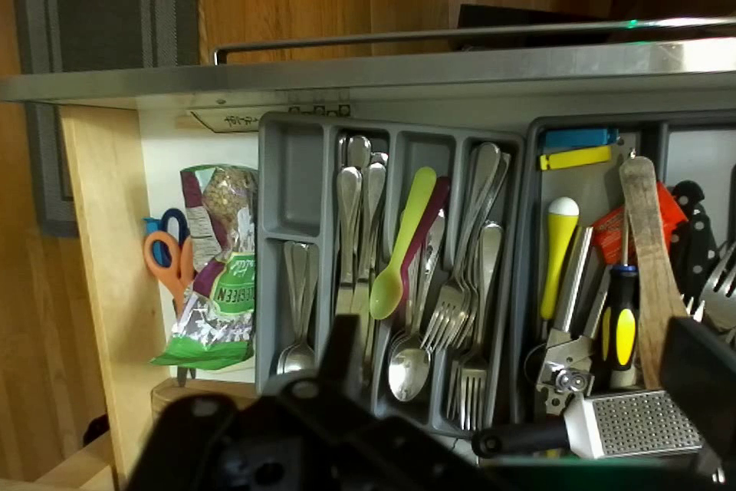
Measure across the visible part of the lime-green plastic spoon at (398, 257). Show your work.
Real span: about 16.1 cm
Endpoints: (378, 319), (428, 167)
Span in pixels = sqrt((428 - 378)^2 + (319 - 167)^2) = 160 px
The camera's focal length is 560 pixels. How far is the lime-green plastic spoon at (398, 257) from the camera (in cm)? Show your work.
Depth = focal length * real span / span in pixels = 560 * 16.1 / 160 = 56.4 cm
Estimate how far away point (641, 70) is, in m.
0.361
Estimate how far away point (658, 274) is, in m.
0.484
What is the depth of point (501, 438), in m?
0.536
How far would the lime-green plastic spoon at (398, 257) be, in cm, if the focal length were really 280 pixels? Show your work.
Depth = focal length * real span / span in pixels = 280 * 16.1 / 160 = 28.2 cm
